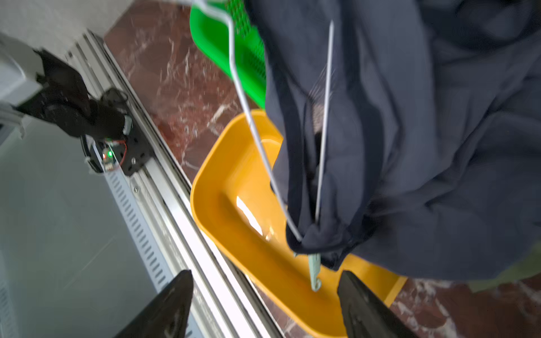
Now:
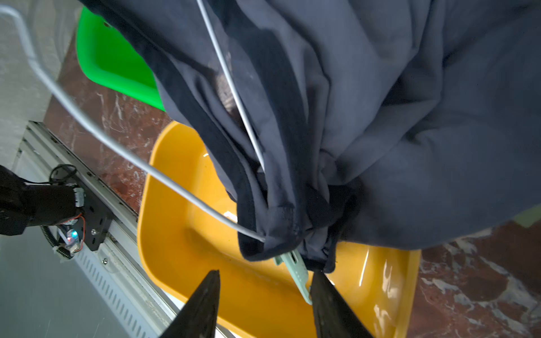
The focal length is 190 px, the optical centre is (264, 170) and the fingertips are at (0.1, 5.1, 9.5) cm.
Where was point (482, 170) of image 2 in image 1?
[463, 245]
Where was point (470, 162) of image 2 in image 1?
[458, 237]
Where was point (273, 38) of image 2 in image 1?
[378, 113]
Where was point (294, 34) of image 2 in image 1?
[393, 115]
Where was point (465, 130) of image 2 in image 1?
[465, 215]
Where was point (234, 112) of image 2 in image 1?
[317, 135]
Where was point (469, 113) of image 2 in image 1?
[471, 204]
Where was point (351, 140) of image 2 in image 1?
[396, 194]
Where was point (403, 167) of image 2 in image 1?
[416, 222]
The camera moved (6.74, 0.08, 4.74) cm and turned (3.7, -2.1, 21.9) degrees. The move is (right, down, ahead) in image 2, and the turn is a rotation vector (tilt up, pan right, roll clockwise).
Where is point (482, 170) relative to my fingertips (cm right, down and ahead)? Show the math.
Match in image 1: (463, 245)
Lens distortion: small, but non-square pixels can throw off triangulation
Depth: about 11.9 cm
Right of the camera = (x - centre x) * depth / focal length = (482 - 264) * 11.9 / 190 = 13.7 cm
Down from the camera = (y - centre y) * depth / focal length = (170 - 170) * 11.9 / 190 = 0.0 cm
Offset = (right, down, depth) - fingertips = (13.7, 0.0, 11.9) - (0.1, 5.1, 9.5) = (13.6, -5.1, 2.4) cm
Would closing now pinch that exact spot? no
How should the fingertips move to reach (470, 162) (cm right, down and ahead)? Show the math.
Match in image 1: (458, 237)
Lens distortion: small, but non-square pixels can throw off triangulation
Depth: about 12.1 cm
Right of the camera = (x - centre x) * depth / focal length = (470 - 264) * 12.1 / 190 = 13.1 cm
Down from the camera = (y - centre y) * depth / focal length = (162 - 170) * 12.1 / 190 = -0.5 cm
Offset = (right, down, depth) - fingertips = (13.1, -0.5, 12.1) - (0.1, 5.1, 9.5) = (13.0, -5.6, 2.6) cm
Would closing now pinch that exact spot? no
